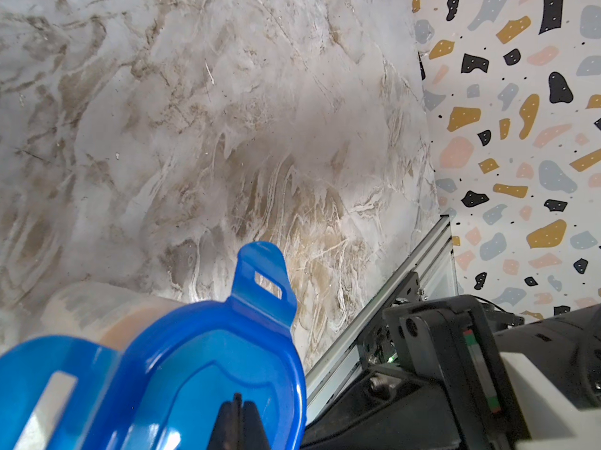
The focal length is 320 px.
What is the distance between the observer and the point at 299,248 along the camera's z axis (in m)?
0.35

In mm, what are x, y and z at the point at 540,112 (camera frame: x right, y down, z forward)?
(383, -172, 616)

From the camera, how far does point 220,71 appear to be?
10.74 inches

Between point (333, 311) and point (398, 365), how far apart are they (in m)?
0.23

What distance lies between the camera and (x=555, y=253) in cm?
68.0

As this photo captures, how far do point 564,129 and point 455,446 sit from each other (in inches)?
24.99

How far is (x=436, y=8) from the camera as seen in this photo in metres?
0.63

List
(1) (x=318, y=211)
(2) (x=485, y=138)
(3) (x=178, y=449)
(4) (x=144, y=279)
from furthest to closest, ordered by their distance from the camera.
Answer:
(2) (x=485, y=138)
(1) (x=318, y=211)
(4) (x=144, y=279)
(3) (x=178, y=449)

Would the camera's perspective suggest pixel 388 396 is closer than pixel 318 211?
Yes

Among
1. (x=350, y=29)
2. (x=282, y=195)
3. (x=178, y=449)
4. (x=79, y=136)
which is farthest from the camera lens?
(x=350, y=29)

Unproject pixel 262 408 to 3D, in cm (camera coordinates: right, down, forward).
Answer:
(-1.4, 6.0, 10.8)

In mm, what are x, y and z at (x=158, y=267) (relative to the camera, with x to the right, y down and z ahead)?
(-108, 30, 222)

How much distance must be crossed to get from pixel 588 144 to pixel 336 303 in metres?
0.49

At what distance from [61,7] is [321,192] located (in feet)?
0.93

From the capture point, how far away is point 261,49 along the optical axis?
0.31 meters

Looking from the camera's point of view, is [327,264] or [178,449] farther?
[327,264]

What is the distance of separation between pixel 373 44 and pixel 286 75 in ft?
0.69

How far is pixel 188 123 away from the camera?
0.807 feet

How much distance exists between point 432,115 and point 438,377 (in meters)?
0.64

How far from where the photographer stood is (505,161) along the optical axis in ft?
2.18

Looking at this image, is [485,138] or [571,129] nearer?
[571,129]

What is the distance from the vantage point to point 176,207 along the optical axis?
23.5 cm

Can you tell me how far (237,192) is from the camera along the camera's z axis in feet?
0.94
